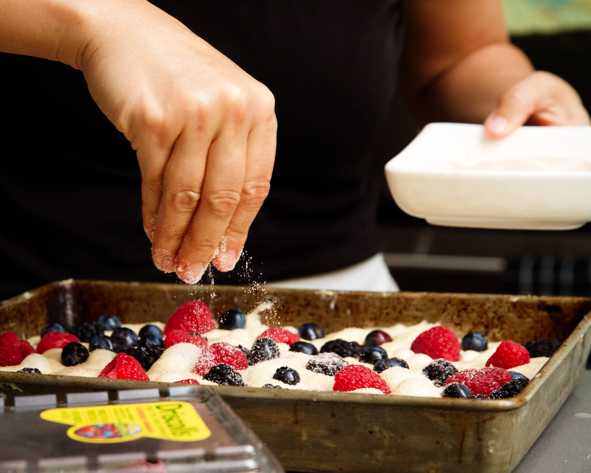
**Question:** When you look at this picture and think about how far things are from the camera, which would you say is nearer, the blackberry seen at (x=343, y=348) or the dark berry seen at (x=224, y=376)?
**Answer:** dark berry

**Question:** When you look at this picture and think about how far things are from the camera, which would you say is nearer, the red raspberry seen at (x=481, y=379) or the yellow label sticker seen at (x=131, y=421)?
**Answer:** yellow label sticker

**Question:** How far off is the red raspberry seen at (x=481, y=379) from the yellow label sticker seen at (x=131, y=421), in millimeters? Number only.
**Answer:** 156

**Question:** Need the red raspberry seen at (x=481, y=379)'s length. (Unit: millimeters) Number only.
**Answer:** 26

